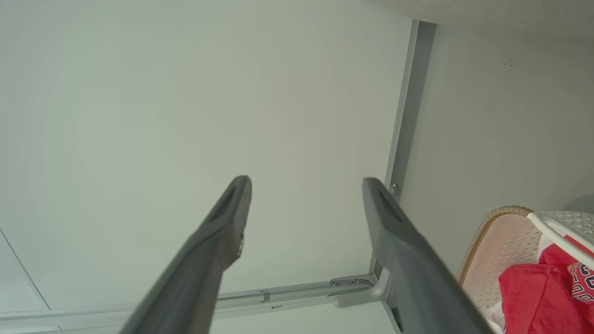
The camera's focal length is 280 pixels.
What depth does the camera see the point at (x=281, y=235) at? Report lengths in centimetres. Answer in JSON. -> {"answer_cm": 68.9}
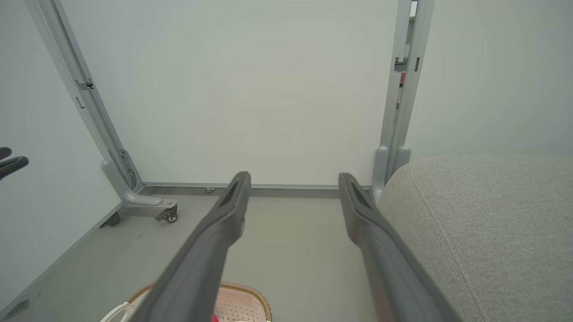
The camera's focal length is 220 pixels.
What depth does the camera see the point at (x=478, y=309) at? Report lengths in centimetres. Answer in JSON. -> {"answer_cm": 20.0}
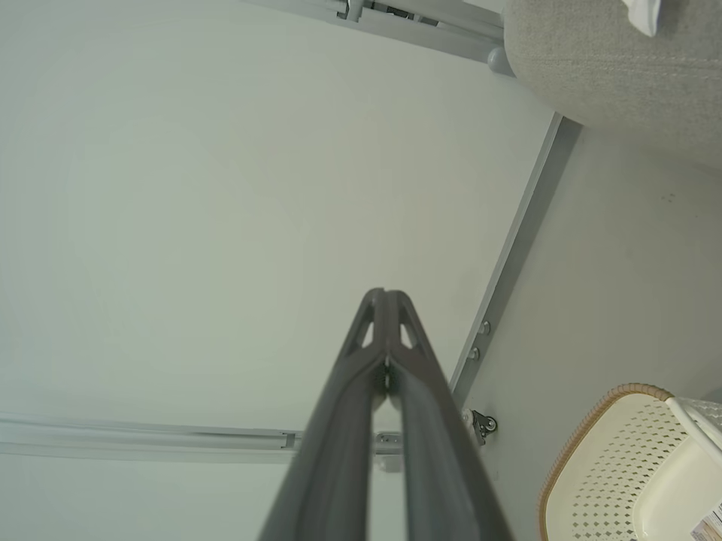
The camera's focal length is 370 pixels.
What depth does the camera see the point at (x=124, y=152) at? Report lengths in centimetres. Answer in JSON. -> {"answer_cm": 49.0}
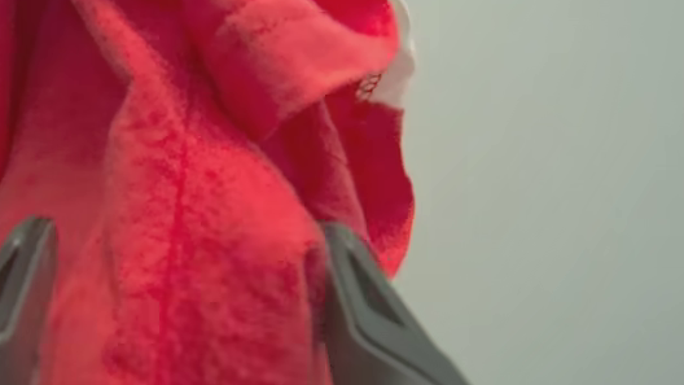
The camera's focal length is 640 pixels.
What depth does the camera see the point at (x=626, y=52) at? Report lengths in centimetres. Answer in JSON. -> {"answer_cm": 60.4}
